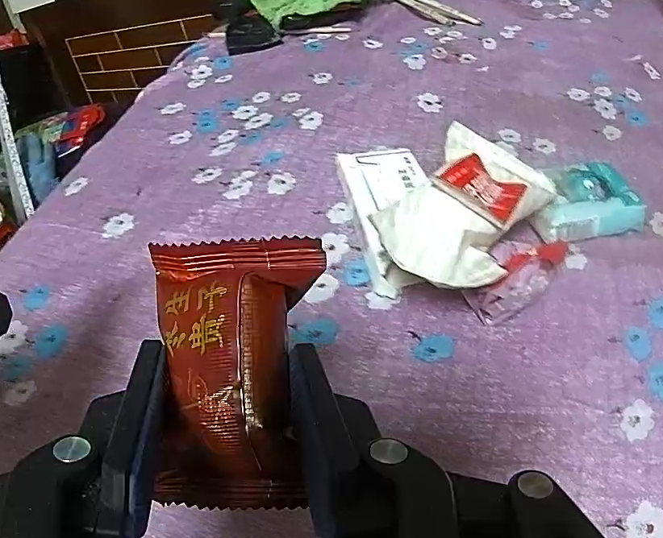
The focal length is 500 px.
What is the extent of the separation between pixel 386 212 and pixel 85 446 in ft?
0.560

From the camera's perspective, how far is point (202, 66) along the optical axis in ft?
1.693

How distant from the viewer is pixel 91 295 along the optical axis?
0.281m

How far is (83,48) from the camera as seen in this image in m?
1.026

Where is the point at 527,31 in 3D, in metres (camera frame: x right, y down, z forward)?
(0.249, -0.270, 0.510)

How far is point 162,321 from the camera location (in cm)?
12.0

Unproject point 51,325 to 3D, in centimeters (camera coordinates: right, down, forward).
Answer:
(-16.7, 3.8, 26.4)

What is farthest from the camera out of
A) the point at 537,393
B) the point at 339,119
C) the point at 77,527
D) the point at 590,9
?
the point at 590,9

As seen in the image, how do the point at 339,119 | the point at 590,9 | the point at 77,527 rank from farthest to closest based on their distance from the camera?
the point at 590,9, the point at 339,119, the point at 77,527

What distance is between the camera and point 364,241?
0.906 ft

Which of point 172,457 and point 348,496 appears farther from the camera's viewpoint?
point 172,457

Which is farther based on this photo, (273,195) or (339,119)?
(339,119)

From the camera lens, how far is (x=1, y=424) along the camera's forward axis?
0.699ft

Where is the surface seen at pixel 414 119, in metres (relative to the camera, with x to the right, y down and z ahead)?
(0.071, -0.119, 0.387)

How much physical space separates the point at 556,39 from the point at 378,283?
1.415ft

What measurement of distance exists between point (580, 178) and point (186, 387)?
27.3 centimetres

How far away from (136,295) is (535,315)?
0.225 metres

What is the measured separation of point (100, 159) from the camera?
39.7 centimetres

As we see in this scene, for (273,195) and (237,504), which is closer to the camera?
(237,504)

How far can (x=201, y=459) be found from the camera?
10.6cm

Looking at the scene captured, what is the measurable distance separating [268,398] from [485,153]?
0.214 metres

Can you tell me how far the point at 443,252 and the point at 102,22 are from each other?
1.091m

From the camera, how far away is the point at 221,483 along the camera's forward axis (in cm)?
10.7
